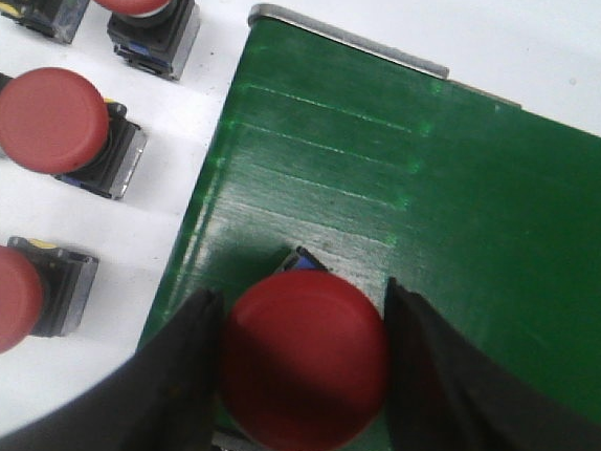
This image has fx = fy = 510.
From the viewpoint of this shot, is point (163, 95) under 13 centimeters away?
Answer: no
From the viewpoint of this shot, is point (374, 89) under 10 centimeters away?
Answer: no
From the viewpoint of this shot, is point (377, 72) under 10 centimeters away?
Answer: no
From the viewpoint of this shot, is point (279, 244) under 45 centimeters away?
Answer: yes
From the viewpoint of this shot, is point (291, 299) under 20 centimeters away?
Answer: yes
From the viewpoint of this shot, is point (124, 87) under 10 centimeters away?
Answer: no
